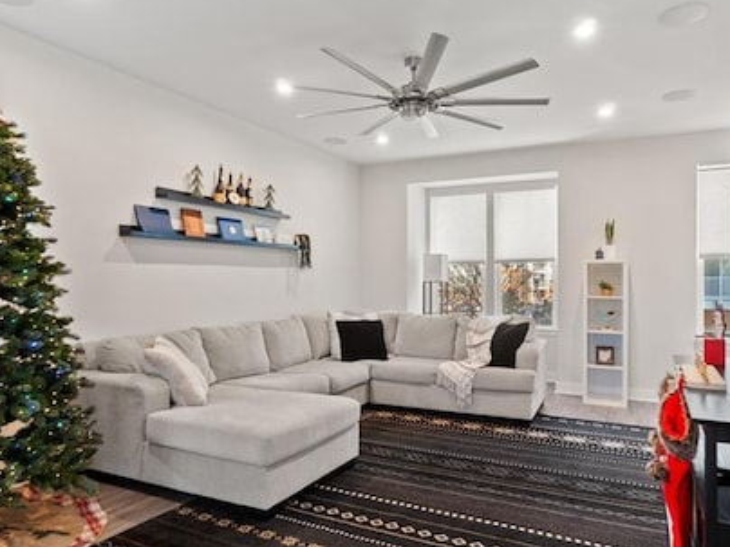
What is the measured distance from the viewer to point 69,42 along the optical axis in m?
3.48

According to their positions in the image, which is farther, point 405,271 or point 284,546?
point 405,271

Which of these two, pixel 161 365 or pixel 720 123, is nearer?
pixel 161 365

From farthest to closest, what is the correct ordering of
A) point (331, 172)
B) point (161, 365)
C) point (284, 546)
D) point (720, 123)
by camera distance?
point (331, 172) > point (720, 123) > point (161, 365) > point (284, 546)

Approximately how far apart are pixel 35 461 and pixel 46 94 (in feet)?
7.56

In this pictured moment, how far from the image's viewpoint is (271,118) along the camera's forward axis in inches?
192

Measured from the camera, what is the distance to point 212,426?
2.72 meters

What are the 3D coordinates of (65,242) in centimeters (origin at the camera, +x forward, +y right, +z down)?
(351, -194, -19)

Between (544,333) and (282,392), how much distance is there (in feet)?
11.9

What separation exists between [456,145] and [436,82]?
1.85 metres

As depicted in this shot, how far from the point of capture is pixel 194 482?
9.10ft

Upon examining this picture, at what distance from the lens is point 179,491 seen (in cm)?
289

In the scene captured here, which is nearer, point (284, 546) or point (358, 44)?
point (284, 546)

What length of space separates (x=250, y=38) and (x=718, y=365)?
10.3 feet

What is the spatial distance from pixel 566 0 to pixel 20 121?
326cm

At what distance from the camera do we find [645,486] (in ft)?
9.28

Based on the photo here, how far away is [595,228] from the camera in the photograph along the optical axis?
5.34m

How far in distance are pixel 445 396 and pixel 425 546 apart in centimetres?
224

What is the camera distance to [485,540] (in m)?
2.31

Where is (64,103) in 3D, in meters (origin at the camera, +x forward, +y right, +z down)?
(3.57, -1.95, -1.10)

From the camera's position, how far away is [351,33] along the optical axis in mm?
3148

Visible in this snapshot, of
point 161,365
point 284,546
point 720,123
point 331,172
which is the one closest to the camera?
point 284,546

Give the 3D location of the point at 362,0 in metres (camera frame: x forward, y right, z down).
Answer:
(2.79, 0.00, -1.44)
